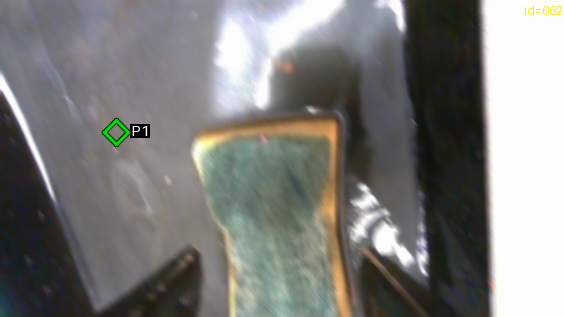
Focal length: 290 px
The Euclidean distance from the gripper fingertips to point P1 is 92 mm.
